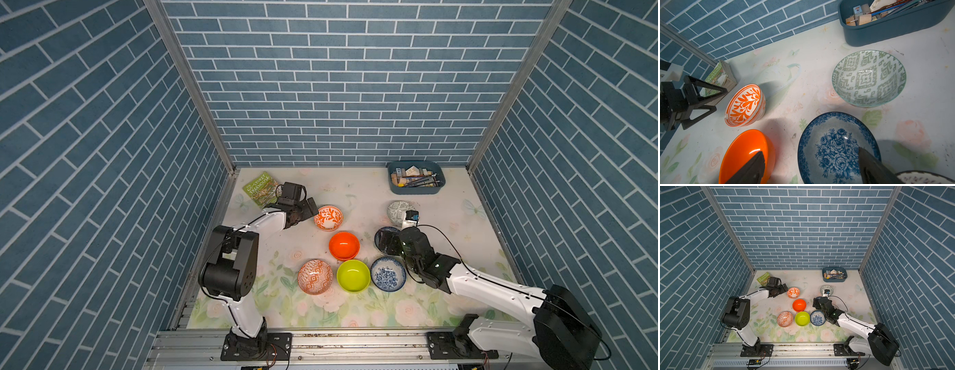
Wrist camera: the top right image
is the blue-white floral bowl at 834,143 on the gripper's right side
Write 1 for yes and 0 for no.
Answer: 1
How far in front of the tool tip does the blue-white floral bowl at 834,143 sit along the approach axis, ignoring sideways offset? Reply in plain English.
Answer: Projected onto the approach axis, the distance from the fingertips to the blue-white floral bowl at 834,143 comes to 78 mm.
